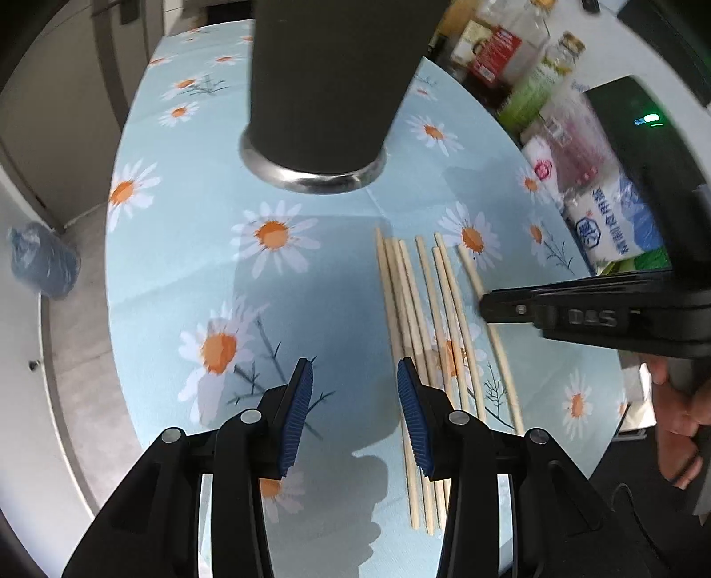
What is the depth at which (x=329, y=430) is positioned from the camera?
132 millimetres

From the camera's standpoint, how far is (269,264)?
154mm

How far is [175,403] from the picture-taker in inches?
4.50

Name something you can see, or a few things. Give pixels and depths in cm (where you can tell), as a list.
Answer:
- blue water jug [45, 262]
- tall black utensil holder [325, 80]: 10.6 cm
- daisy-print tablecloth [276, 285]: 15.1 cm

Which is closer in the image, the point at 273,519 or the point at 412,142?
the point at 273,519

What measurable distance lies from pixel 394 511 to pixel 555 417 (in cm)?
15.4

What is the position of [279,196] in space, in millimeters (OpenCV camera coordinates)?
(-53, -68, 171)

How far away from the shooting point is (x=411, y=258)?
0.590 feet

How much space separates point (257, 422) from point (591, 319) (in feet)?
0.379

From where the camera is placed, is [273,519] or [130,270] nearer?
[273,519]

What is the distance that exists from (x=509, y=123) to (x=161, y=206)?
1.472 ft

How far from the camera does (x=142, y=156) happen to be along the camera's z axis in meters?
0.154

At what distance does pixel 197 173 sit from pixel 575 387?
1.203ft

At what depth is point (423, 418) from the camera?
0.264ft

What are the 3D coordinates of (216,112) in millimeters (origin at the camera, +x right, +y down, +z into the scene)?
(-132, -173, 188)

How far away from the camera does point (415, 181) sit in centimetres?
20.9

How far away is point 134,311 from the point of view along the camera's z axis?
122 millimetres

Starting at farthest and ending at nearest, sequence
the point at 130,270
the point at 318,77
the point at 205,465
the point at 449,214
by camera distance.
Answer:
the point at 449,214 → the point at 130,270 → the point at 318,77 → the point at 205,465
